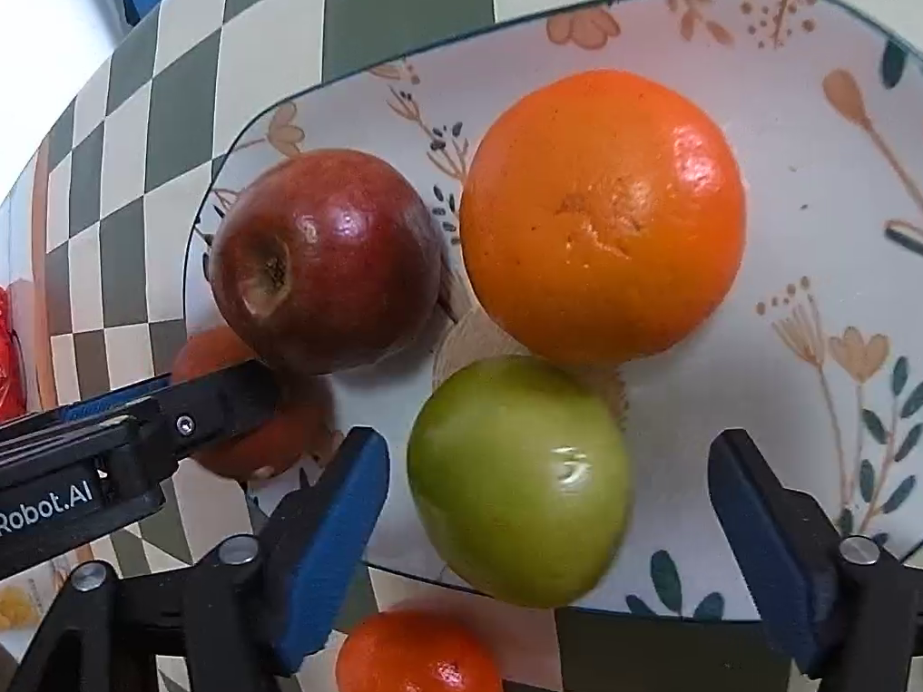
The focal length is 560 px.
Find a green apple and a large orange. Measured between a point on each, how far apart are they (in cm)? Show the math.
Green apple: at (519, 482), depth ≈ 10.6 cm
Large orange: at (605, 210), depth ≈ 9.9 cm
Difference in the image plane ≈ 5.5 cm
Depth difference = 10.6 - 9.9 = 0.7 cm
Straight-line distance = √(difference in the image plane² + depth difference²) = √(5.5² + 0.7²) = 5.5 cm
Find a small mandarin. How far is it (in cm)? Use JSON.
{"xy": [419, 687], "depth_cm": 14.2}
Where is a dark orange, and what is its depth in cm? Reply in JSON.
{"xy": [270, 442], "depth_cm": 15.4}
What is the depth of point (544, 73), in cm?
14.3
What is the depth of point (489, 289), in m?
0.115
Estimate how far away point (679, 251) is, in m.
0.099
